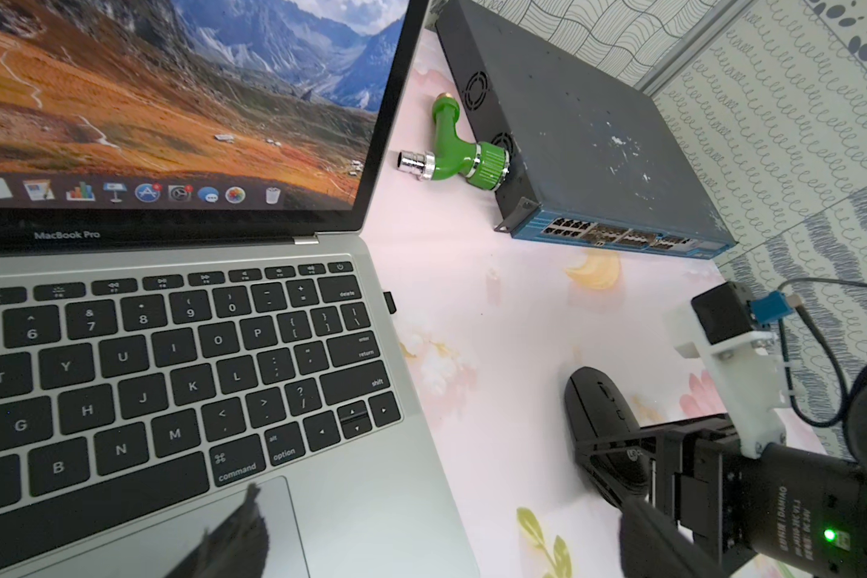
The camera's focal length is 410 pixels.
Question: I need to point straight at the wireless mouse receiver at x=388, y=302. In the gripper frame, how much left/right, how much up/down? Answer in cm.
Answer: left: 3.7 centimeters, down: 4.0 centimeters

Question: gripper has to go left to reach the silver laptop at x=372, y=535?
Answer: yes

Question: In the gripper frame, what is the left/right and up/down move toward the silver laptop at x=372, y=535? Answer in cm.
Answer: left: 3.6 centimeters, down: 10.7 centimeters

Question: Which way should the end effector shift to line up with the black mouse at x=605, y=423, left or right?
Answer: right

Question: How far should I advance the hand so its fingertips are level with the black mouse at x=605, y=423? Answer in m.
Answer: about 0.169 meters

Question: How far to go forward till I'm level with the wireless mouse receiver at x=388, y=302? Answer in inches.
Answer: about 7.0 inches

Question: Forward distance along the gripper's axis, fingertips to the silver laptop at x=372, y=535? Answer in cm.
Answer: about 6.9 centimeters

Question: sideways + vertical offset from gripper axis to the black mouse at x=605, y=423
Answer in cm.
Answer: right: 12.2 centimeters, down: 13.3 centimeters

